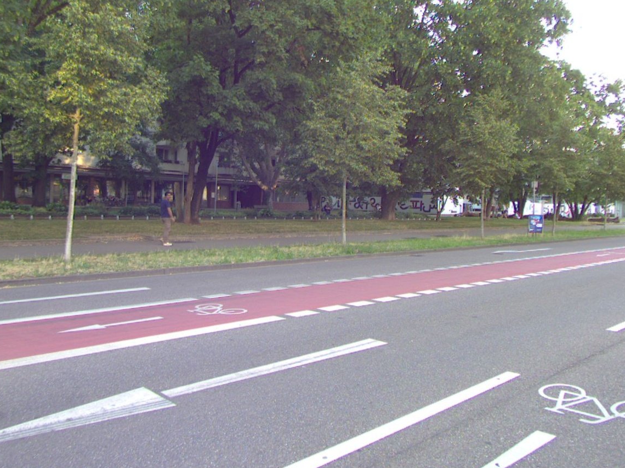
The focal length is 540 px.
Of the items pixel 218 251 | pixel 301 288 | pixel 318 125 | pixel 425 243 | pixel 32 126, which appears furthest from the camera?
pixel 425 243

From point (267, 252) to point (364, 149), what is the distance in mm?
5230

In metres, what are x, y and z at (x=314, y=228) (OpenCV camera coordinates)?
(0.02, -0.25, 25.48)

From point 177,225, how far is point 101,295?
13040mm

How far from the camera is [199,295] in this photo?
889 cm

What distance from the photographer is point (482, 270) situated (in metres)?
14.3

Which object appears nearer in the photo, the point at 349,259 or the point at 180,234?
the point at 349,259

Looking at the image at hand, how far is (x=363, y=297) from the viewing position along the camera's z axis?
935cm

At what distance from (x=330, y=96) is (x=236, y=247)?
8840mm

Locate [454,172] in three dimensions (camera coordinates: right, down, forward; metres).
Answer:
(7.81, -3.37, 32.25)

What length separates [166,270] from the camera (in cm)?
1202

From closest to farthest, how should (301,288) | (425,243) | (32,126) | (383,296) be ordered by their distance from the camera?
(383,296) < (301,288) < (32,126) < (425,243)

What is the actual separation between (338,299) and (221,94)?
998 centimetres

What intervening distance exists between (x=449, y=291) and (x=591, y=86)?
5338cm

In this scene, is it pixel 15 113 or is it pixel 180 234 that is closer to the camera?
pixel 15 113

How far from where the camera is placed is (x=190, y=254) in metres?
14.6

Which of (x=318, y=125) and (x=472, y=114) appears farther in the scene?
(x=472, y=114)

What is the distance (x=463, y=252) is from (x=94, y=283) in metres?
14.0

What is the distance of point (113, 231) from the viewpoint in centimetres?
1850

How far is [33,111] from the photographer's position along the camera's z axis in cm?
1067

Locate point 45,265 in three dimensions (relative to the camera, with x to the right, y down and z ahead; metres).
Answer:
(-5.76, 0.69, 11.11)

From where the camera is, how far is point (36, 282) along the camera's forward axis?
32.0ft

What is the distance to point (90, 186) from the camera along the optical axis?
53.3m
